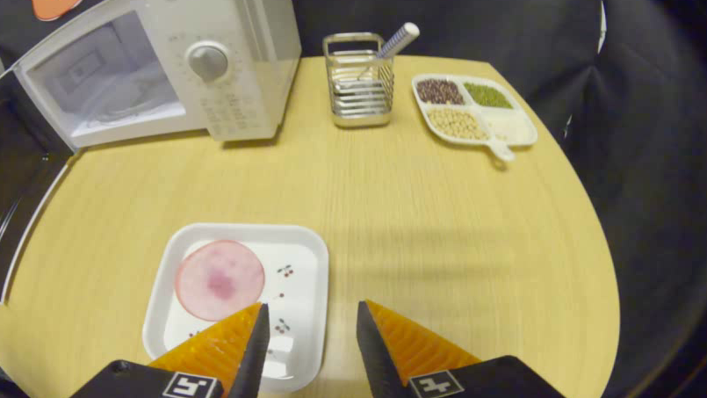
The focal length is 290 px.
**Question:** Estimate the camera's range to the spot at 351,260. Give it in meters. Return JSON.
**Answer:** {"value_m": 0.23}

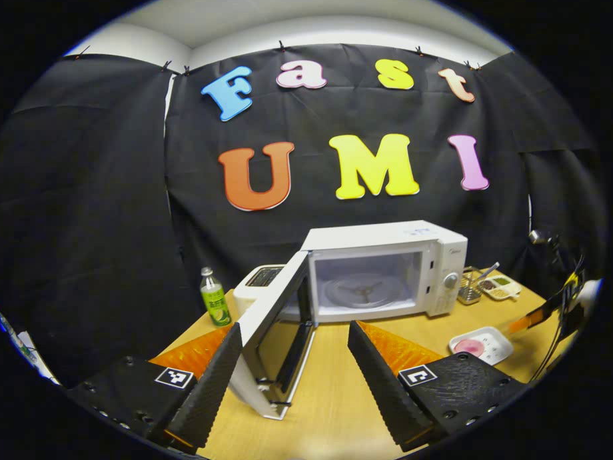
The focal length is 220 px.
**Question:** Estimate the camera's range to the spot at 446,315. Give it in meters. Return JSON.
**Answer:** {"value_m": 0.43}

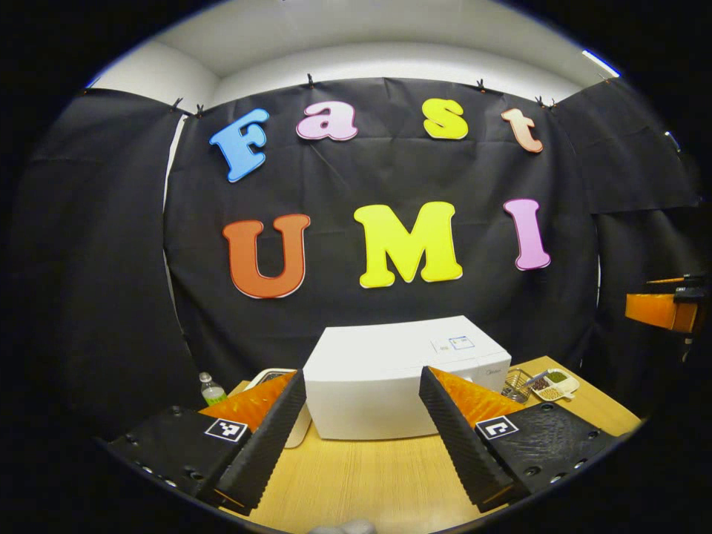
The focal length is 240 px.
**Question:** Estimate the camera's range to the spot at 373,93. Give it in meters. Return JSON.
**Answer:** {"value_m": 0.68}

